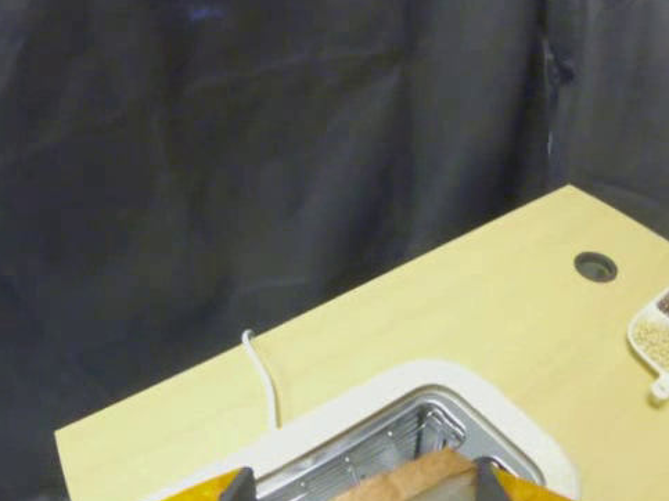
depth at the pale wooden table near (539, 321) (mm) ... 423
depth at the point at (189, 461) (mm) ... 346
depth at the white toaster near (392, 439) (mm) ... 201
